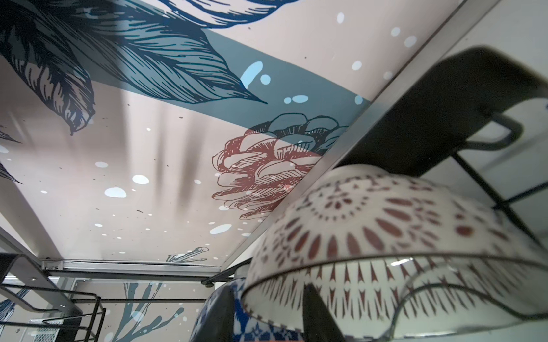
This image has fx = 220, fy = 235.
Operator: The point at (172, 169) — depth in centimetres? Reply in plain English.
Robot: Depth: 31.3 centimetres.
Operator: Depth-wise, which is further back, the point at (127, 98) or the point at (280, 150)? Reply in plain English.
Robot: The point at (280, 150) is deeper.
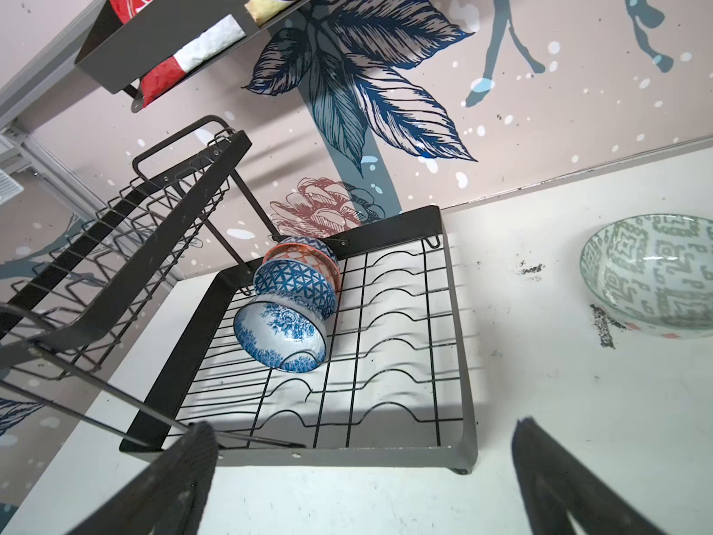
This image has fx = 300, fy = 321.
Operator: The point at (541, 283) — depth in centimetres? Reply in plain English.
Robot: Depth: 34.3 centimetres.
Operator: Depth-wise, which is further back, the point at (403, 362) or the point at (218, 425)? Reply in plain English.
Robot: The point at (218, 425) is deeper.
